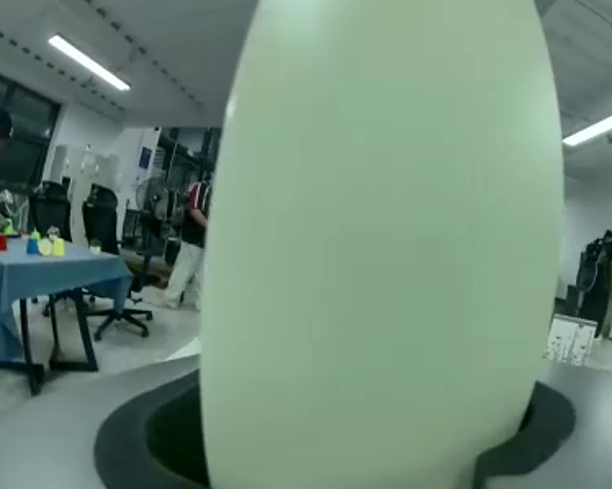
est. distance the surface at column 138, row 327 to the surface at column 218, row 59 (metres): 2.9
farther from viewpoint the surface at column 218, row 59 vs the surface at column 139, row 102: surface at column 139, row 102
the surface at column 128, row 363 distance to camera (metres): 1.5
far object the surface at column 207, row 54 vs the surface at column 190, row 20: surface at column 207, row 54
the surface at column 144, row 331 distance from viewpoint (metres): 1.9
